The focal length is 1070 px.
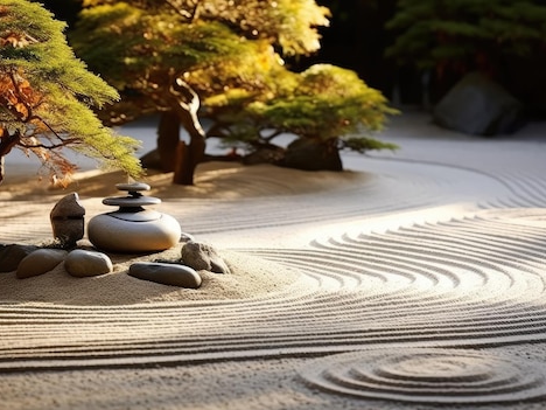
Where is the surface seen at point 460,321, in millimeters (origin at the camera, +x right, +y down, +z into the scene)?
(882, 549, 5031)

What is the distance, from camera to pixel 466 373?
4.11m

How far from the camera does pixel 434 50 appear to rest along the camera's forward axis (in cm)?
1755

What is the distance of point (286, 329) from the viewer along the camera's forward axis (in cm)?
482

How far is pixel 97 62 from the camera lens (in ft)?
33.3

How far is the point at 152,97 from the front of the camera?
36.8 feet

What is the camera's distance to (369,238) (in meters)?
7.92

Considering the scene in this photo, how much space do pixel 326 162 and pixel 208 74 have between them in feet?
5.88

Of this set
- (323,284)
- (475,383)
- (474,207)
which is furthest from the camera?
(474,207)

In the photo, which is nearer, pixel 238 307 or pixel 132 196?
pixel 238 307

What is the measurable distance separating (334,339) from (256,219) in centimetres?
459

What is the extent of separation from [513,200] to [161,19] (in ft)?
12.9

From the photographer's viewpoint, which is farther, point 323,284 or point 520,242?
point 520,242

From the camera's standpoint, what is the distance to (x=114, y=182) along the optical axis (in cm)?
1118

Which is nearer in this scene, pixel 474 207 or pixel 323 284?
pixel 323 284

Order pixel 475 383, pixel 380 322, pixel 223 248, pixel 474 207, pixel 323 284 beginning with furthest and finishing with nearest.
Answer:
pixel 474 207 > pixel 223 248 > pixel 323 284 > pixel 380 322 > pixel 475 383

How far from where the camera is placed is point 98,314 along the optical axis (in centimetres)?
514

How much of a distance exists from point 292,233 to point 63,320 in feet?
11.9

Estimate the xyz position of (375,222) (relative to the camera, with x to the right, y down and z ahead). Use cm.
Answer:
(86, 15, 902)

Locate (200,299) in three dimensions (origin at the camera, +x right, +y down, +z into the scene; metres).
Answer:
(-0.38, 0.49, 5.55)

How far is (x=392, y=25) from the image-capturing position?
17947mm

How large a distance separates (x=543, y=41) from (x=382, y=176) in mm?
6547

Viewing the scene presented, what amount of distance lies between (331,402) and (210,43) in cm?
677
